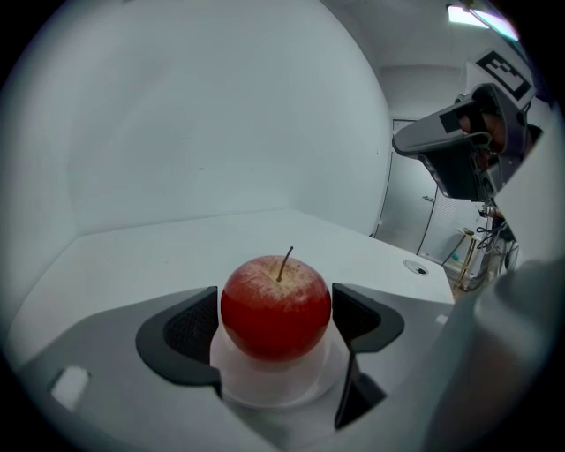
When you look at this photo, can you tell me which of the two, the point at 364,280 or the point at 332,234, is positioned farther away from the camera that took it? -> the point at 332,234
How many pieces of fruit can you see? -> Just one.
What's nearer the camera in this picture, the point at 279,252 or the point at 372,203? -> the point at 279,252
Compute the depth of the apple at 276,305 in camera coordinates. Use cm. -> 6.8 cm
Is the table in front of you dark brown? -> No, the table is white.
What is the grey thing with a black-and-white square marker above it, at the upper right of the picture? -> It looks like part of another robot arm or gripper.
